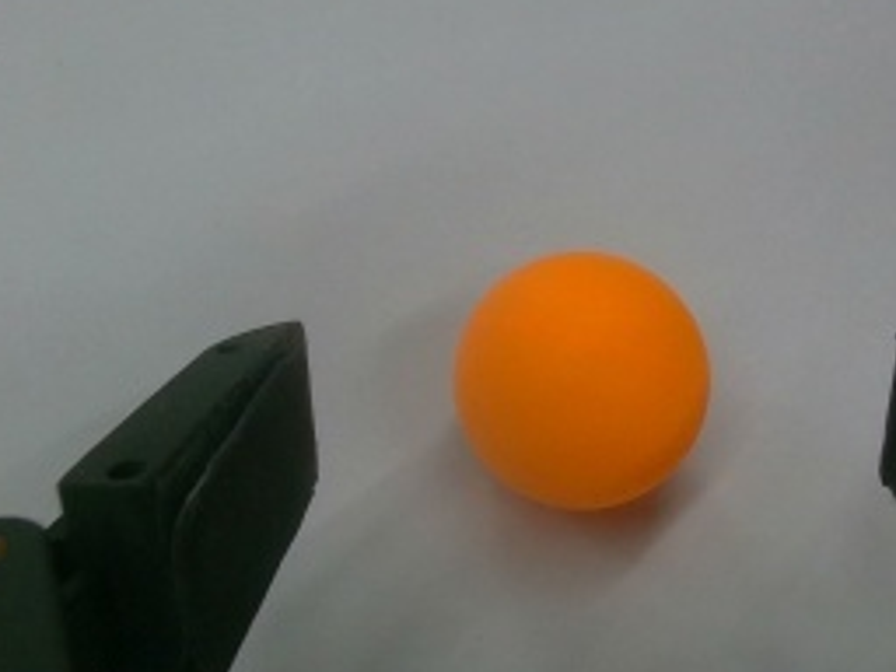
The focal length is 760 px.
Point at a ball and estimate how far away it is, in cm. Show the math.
Position in the image: (582, 379)
Edges: (582, 253), (582, 512)
Size in the image = 512 − 253 = 259 px
Actual size ≈ 3.9 cm
Distance = focal length × actual size / size in the image = 760 × 3.9 / 259 = 11.4 cm
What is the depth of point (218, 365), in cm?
8.3
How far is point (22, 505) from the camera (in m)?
0.117
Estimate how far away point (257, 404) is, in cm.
7.8
